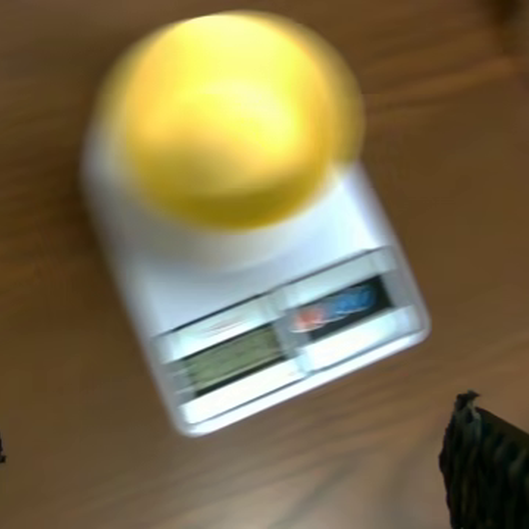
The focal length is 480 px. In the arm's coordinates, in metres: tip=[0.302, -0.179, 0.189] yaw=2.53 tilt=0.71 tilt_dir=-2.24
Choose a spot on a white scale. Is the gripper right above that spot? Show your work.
White scale: pixel (254, 332)
Going straight down, the gripper lands at: (207, 405)
Gap right in the image ≈ 0.027 m
Gap up in the image ≈ 0.040 m
Image right, in the arm's axes = (cos(yaw), sin(yaw)) = (cos(2.53), sin(2.53)) = (-0.819, 0.574)
Image up, in the arm's axes = (-sin(yaw), cos(yaw)) = (-0.574, -0.819)
Move = gap right · image right + gap up · image up = 0.027 · (-0.819, 0.574) + 0.040 · (-0.574, -0.819) = (-0.045, -0.017) m
Target = tip + move = (0.302, -0.179) + (-0.045, -0.017) = (0.257, -0.196) m
Length of the move = √((-0.045)² + (-0.017)²) = 0.048 m
Lined up (within 0.02 m)? 0.048 ≥ 0.02, so no
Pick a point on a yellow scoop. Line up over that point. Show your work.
Yellow scoop: pixel (231, 102)
Going straight down, the gripper lands at: (207, 405)
Gap right in the image ≈ 0.011 m
Gap up in the image ≈ 0.172 m
Image right, in the arm's axes = (cos(yaw), sin(yaw)) = (cos(2.53), sin(2.53)) = (-0.819, 0.574)
Image up, in the arm's axes = (-sin(yaw), cos(yaw)) = (-0.574, -0.819)
Move = gap right · image right + gap up · image up = 0.011 · (-0.819, 0.574) + 0.172 · (-0.574, -0.819) = (-0.108, -0.135) m
Target = tip + move = (0.302, -0.179) + (-0.108, -0.135) = (0.194, -0.314) m
Length of the move = √((-0.108)² + (-0.135)²) = 0.173 m
Lined up to begin with (within 0.02 m)? 0.173 ≥ 0.02, so no
